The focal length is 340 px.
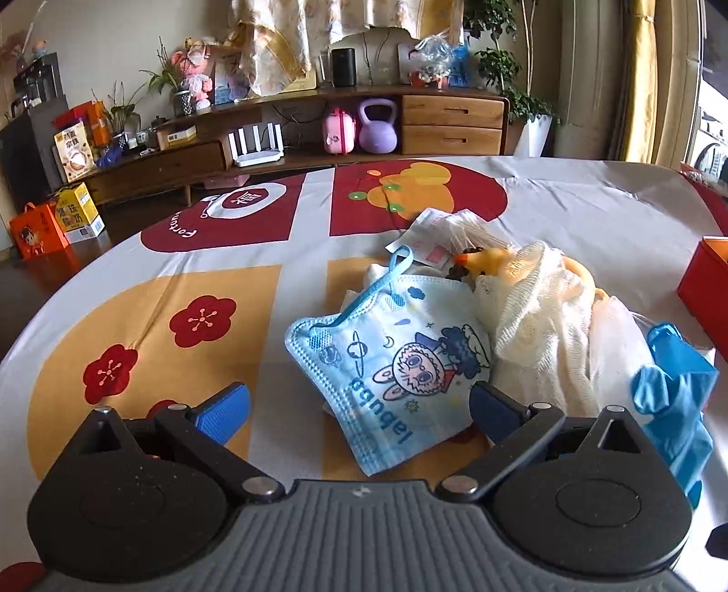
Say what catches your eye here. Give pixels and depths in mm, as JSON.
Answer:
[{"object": "cream knitted cloth", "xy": [542, 314], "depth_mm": 154}, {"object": "patterned tablecloth", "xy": [149, 290], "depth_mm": 267}, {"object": "yellow toy", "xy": [482, 261], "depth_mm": 204}, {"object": "blue cartoon face mask", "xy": [399, 360], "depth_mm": 165}, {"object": "wooden sideboard", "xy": [451, 124], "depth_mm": 1388}]

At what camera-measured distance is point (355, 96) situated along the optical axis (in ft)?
4.417

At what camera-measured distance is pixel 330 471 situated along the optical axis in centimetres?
15.1

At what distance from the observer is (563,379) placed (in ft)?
0.442

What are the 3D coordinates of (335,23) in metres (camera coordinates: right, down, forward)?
(-0.118, -1.299, 1.187)

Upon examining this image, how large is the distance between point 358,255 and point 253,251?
99mm

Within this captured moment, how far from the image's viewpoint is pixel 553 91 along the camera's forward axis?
1370mm

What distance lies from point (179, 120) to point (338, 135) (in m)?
0.791

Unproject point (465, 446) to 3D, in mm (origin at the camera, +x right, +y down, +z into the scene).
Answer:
(52, 71, 154)

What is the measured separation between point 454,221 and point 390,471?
0.203 m

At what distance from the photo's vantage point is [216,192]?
64.92 inches

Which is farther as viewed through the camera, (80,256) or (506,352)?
(80,256)

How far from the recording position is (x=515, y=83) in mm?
1362

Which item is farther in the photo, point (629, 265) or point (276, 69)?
point (276, 69)

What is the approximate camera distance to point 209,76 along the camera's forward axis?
1380 millimetres

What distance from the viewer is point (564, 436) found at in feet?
0.262

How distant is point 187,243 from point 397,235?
0.217 m

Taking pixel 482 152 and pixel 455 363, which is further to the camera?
pixel 482 152
